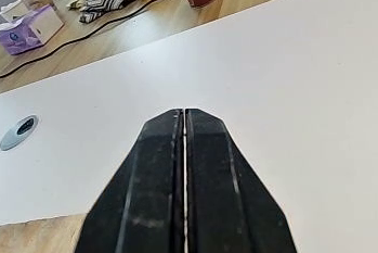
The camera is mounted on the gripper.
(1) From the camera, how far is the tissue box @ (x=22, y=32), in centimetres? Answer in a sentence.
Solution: The camera sees the tissue box @ (x=22, y=32) at a depth of 78.0 centimetres.
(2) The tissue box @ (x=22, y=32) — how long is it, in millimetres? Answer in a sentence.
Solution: The physical length of the tissue box @ (x=22, y=32) comes to roughly 157 millimetres.
